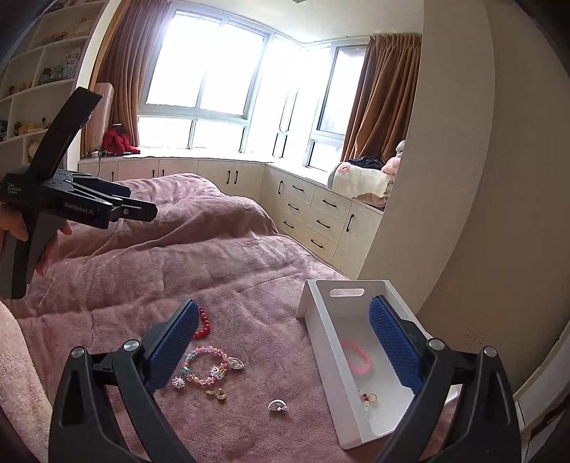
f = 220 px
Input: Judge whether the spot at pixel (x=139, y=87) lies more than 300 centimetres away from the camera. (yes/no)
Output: no
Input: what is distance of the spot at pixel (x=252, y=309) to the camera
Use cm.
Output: Depth: 42.5 centimetres.
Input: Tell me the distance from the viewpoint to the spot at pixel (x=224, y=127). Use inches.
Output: The spot at pixel (x=224, y=127) sits about 89.5 inches away.
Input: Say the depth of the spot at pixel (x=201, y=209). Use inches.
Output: 26.2 inches from the camera.
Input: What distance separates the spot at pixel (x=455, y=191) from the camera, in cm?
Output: 67.2 centimetres from the camera.
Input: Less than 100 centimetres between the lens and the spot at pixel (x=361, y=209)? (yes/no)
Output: no
